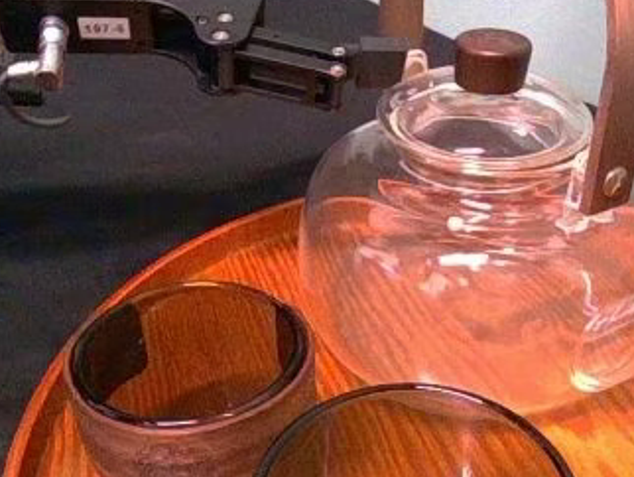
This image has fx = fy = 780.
Estimate how far from the lens the spot at pixel 85,416 is. Round it. 21 cm
checking depth order, the spot at pixel 627,474 or the spot at pixel 300,377 nearer the camera? The spot at pixel 300,377
What's the depth of the spot at pixel 28,377 in this frame? Round it. 31 cm
